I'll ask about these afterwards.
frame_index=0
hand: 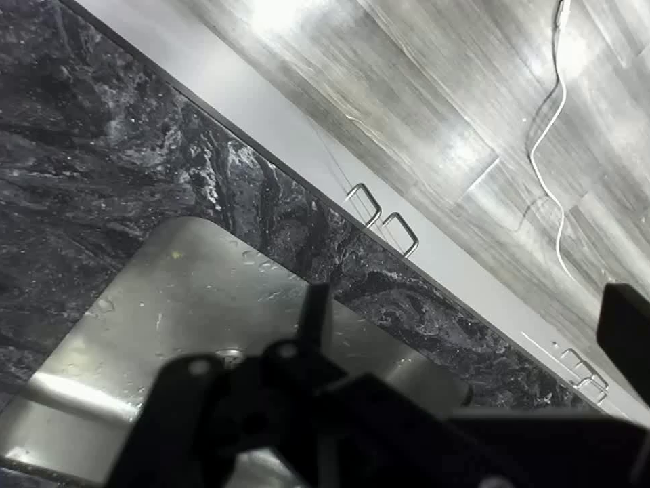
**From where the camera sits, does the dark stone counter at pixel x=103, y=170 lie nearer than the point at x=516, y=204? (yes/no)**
Yes

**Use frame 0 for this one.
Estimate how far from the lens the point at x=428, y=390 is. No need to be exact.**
About 707 mm

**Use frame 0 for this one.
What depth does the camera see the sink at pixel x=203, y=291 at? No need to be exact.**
About 719 mm

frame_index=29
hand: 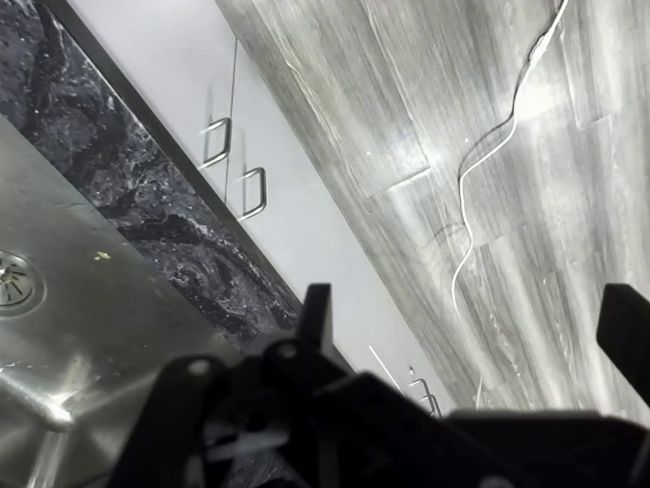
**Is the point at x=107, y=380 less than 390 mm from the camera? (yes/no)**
No

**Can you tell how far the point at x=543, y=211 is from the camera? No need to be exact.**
About 1618 mm

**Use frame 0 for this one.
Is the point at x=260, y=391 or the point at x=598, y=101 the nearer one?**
The point at x=260, y=391

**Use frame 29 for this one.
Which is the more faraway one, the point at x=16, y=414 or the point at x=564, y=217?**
The point at x=564, y=217

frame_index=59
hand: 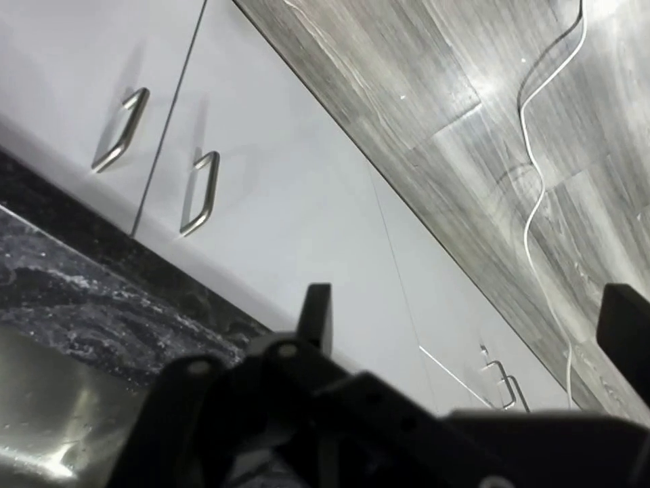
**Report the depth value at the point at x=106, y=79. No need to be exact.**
About 446 mm

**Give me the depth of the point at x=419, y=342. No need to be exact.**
About 753 mm

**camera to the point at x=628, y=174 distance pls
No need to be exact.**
About 1368 mm

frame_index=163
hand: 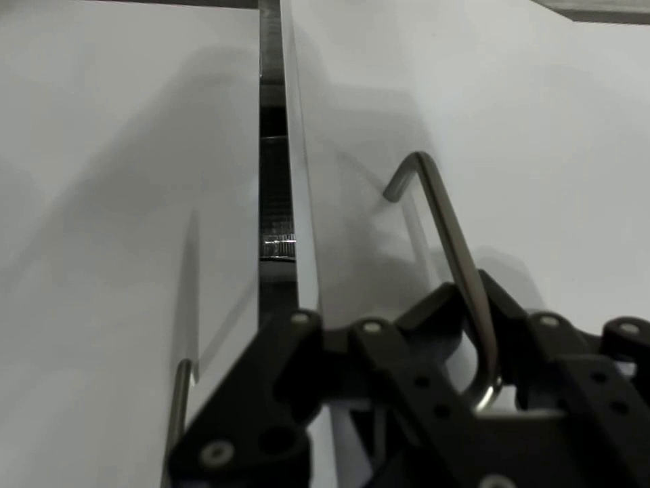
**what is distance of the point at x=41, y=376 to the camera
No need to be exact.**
About 301 mm

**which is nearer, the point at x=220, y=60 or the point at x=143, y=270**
The point at x=143, y=270

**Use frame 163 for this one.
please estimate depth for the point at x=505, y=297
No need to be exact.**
About 151 mm

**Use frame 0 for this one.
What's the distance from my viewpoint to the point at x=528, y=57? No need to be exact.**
About 1383 mm

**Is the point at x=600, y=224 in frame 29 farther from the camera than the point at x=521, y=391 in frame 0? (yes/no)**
Yes

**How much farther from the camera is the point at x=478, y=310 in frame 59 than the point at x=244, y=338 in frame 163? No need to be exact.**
969 mm

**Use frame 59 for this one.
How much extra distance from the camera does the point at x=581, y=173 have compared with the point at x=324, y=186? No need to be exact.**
About 574 mm

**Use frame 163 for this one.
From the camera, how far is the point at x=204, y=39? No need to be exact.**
About 614 mm

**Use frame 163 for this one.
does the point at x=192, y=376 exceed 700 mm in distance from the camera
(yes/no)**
No

